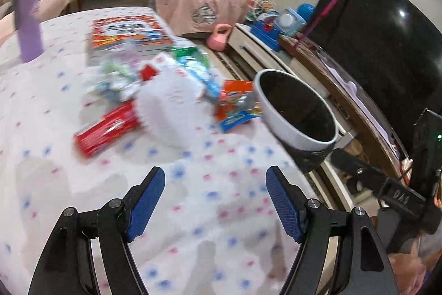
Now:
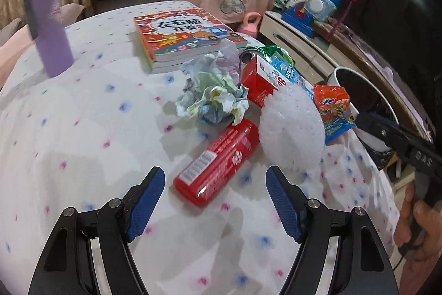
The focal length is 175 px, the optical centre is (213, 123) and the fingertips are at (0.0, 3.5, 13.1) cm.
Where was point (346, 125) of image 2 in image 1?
[248, 116]
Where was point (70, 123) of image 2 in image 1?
[28, 97]
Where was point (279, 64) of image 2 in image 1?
[188, 61]
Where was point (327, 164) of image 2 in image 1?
[218, 149]
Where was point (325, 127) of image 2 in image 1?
[224, 117]
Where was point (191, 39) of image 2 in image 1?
[127, 40]
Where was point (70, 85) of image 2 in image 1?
[35, 70]
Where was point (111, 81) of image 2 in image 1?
[62, 70]
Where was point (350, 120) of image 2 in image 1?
[254, 112]
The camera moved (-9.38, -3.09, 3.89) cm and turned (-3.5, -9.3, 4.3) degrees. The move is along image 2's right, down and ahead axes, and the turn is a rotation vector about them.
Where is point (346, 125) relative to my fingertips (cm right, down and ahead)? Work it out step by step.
Same point in image 1: (248, 116)
Lens distortion: too large to triangulate
Estimated depth ≈ 18.2 cm
Right of the camera ≈ 17.7 cm
Down from the camera ≈ 0.4 cm
Offset = (right, down, depth) - fingertips = (17.7, 0.4, 18.2) - (0.0, 3.5, 13.1) = (17.7, -3.1, 5.1) cm
Would closing now pinch that exact spot? no
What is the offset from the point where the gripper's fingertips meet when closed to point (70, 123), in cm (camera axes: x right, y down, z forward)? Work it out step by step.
Same point in image 1: (28, 97)
Lens distortion: too large to triangulate
Estimated depth ≈ 15.7 cm
Right of the camera ≈ -17.0 cm
Down from the camera ≈ 0.1 cm
Offset = (right, down, depth) - fingertips = (-17.0, 0.1, 15.7) - (0.0, 3.5, 13.1) = (-17.0, -3.4, 2.6) cm
Would closing now pinch that exact spot? no
